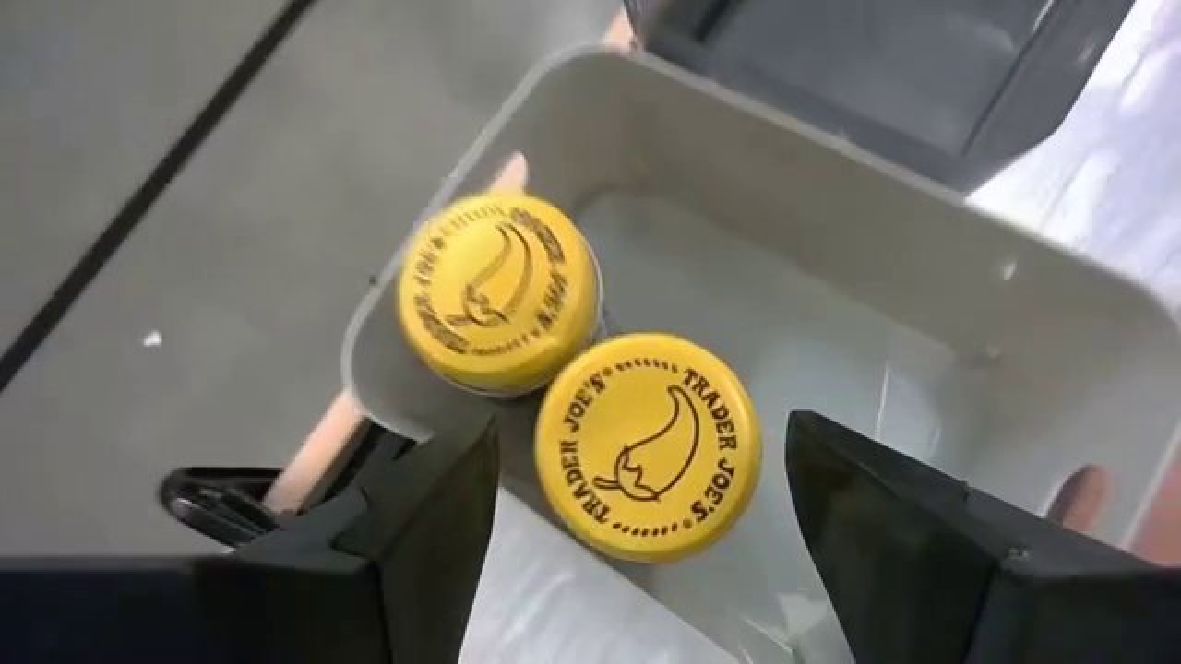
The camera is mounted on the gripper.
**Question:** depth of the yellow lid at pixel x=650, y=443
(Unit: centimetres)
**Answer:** about 12.3cm

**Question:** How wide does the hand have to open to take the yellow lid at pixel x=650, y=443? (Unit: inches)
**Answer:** about 1.8in

